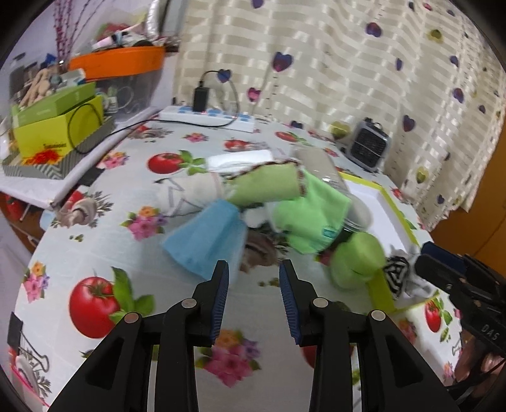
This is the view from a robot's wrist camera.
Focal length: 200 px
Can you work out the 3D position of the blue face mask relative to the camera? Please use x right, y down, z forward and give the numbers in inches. -1.7, 1.0, 7.1
